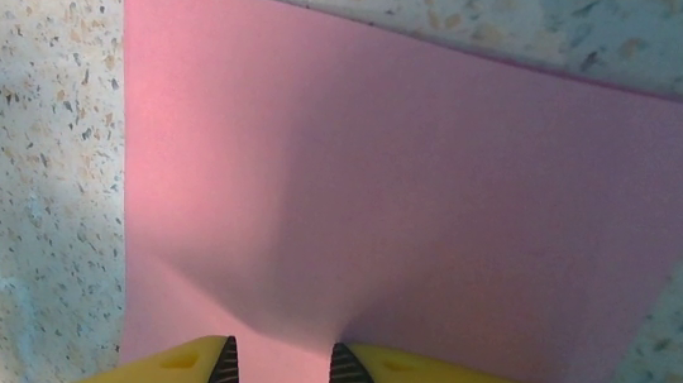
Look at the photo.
Prompt: In the wrist cam view, is the pink paper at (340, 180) up or down from where the gripper points, and by how much?
A. 1.4 inches up B. 1.4 inches down
Response: A

Prompt: What lateral offset do the fingertips have to make up to be aligned with the pink paper?
Response: 0.3 inches to the right

Prompt: The pink paper is how far from the camera?
A. 1.3 inches B. 0.9 inches C. 2.1 inches D. 3.2 inches
Response: D

